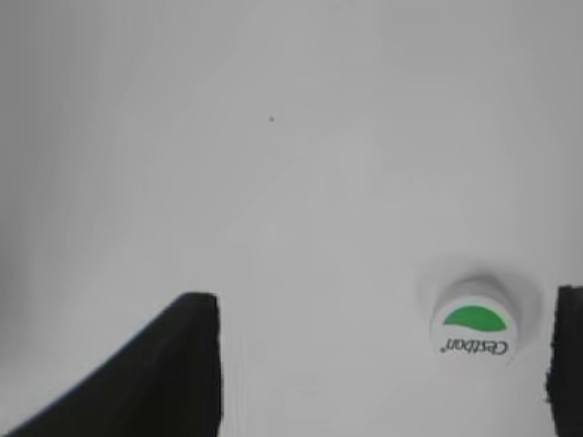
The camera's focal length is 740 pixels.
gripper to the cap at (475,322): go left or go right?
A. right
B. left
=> A. right
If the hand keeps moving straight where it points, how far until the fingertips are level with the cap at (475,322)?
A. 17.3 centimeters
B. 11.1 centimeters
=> B. 11.1 centimeters
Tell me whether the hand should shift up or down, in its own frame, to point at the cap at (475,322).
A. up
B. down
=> B. down
